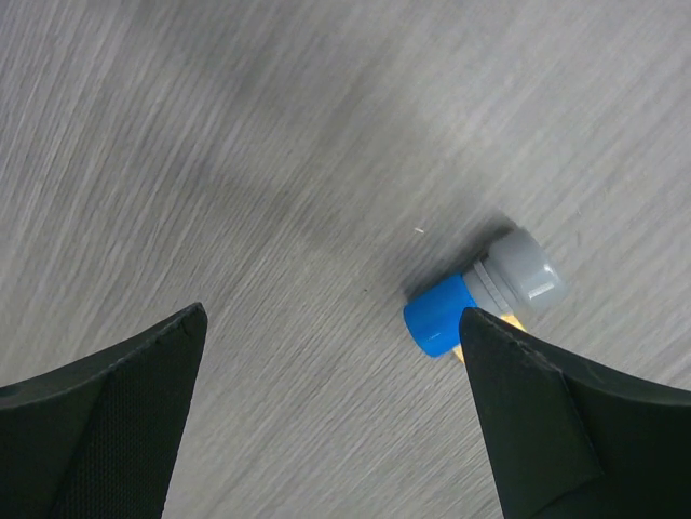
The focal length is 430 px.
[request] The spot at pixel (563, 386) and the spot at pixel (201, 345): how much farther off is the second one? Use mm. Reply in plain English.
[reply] About 62 millimetres further away.
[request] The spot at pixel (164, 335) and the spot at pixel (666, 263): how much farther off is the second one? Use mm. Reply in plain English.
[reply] About 77 millimetres further away.
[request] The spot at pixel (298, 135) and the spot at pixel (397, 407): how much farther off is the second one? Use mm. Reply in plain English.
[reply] About 45 millimetres further away.
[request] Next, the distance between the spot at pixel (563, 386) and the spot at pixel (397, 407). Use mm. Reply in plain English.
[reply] ~153 millimetres
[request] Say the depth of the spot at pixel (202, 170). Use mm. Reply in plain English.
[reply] The spot at pixel (202, 170) sits about 190 millimetres away.
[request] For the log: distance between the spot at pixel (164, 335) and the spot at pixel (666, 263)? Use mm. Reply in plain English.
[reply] approx 210 millimetres
